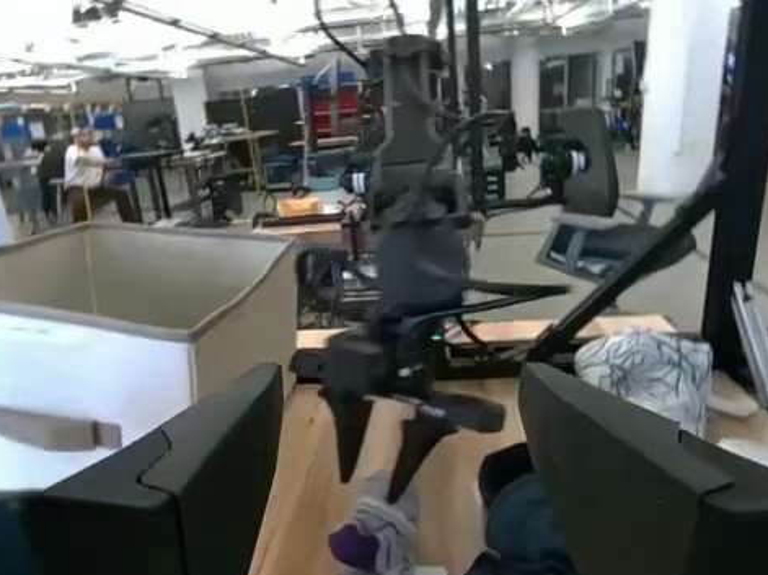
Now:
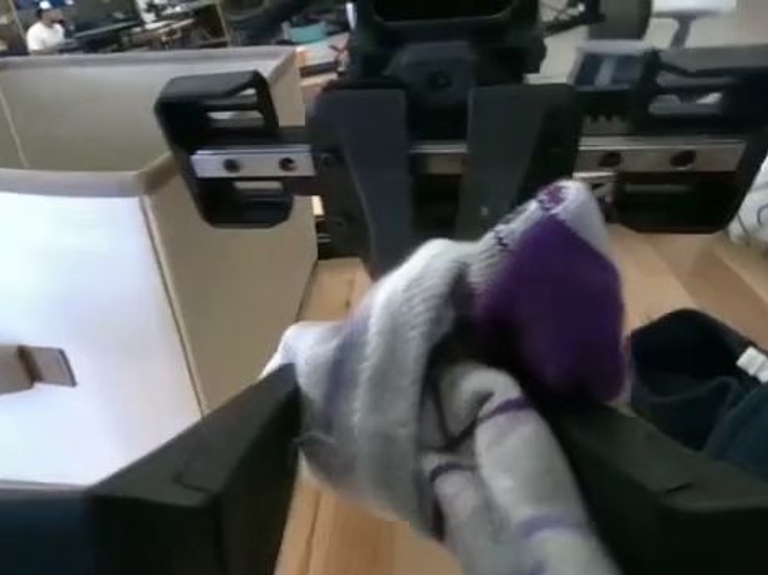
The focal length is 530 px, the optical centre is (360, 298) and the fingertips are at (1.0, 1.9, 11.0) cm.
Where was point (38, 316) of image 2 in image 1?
[111, 404]
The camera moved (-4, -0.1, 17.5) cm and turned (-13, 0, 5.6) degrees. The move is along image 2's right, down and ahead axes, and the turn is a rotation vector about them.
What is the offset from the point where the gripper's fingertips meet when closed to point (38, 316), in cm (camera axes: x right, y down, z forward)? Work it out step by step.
In image 1: (111, 404)
Lens distortion: small
Corrected for the turn = (111, 404) rotated by (13, 0, -5.6) degrees = (122, 306)
Disparity in x = 122 - 38 = 84 px
Pixels from centre = 122 - 360 = -238 px
Depth = (focal length * move right - pixels from centre * move ahead) / disparity = (530 * (-4) - (-238) * 17.5) / 84 = (-2120 - (-4165)) / 84 = 2045 / 84 = 24.3 cm
Right of the camera = (x - centre x) * depth / focal length = (38 - 360) * 24.3 / 530 = -14.8 cm
Down from the camera = (y - centre y) * depth / focal length = (316 - 298) * 24.3 / 530 = 0.8 cm
Offset = (right, down, depth) - fingertips = (-14.8, 0.8, 24.3) - (1.0, 1.9, 11.0) = (-15.8, -1.1, 13.3) cm
Would the fingertips close on that exact spot? no
